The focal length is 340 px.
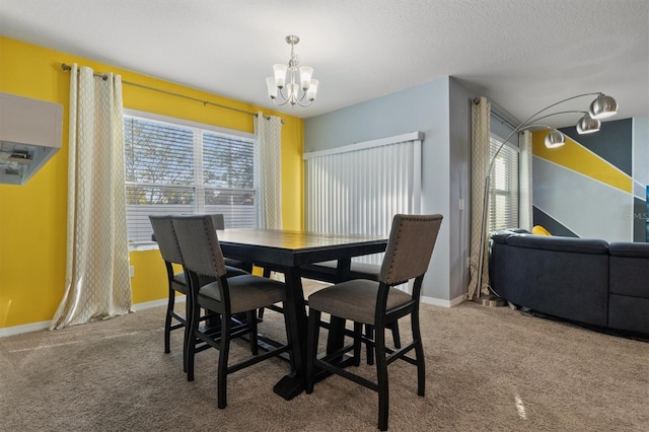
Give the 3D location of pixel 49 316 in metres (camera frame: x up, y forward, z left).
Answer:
(-0.84, 2.85, 2.29)

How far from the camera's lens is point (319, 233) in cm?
267

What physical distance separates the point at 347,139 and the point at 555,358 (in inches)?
124

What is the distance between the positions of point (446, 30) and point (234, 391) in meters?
2.79

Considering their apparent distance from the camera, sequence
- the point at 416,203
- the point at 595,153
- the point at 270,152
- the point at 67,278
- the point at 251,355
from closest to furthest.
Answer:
1. the point at 251,355
2. the point at 67,278
3. the point at 416,203
4. the point at 270,152
5. the point at 595,153

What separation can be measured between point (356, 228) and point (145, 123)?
2.61 meters

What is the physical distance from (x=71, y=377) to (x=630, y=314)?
12.5ft

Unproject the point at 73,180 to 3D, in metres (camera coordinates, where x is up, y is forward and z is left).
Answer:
(0.30, 2.87, 2.10)

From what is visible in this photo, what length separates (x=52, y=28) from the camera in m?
2.52

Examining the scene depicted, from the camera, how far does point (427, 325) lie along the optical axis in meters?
2.90

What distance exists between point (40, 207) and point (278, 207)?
2.38 m

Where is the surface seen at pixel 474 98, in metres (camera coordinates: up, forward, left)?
(1.33, 3.88, -1.69)

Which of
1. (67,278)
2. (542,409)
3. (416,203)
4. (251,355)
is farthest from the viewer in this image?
(416,203)

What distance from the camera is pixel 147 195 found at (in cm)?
345

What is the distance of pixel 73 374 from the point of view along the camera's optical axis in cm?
201

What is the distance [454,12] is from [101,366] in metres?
3.23

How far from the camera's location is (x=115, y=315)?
308cm

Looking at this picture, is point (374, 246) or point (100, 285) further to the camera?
point (100, 285)

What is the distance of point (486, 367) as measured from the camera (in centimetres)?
211

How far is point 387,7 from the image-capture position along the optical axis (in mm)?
2252

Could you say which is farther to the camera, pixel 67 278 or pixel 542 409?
pixel 67 278

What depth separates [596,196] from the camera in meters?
5.27

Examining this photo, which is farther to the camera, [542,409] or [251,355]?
[251,355]
